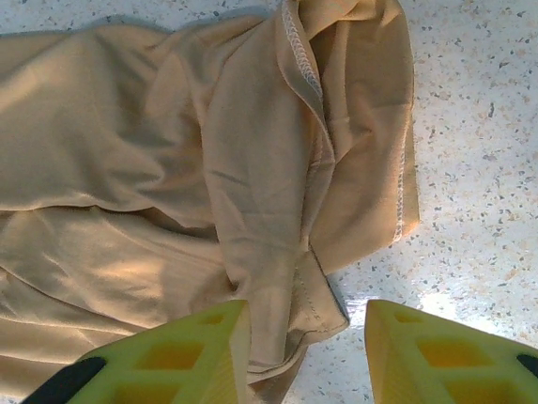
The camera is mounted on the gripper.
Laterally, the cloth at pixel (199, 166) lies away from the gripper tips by 6.1 centimetres to the left.
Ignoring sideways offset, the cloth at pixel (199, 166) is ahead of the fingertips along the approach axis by 12.5 centimetres.
